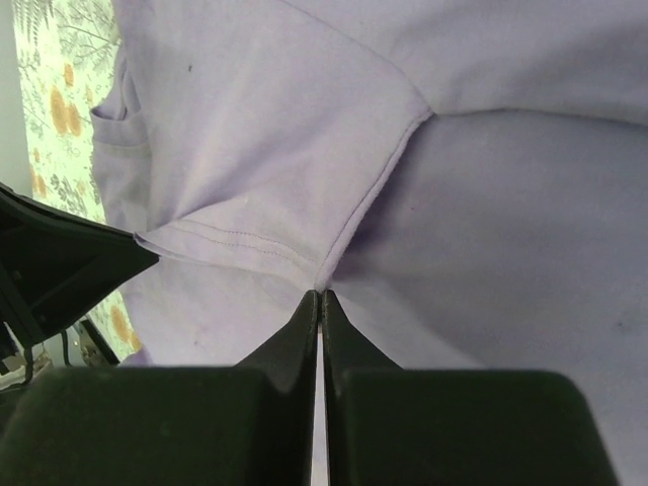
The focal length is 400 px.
For alignment with the soft lavender fabric t-shirt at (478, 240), would you move the gripper left or right? -> Right, as far as I can tell.
how far ahead of the gripper tips is the soft lavender fabric t-shirt along its axis -> 0.9cm ahead.
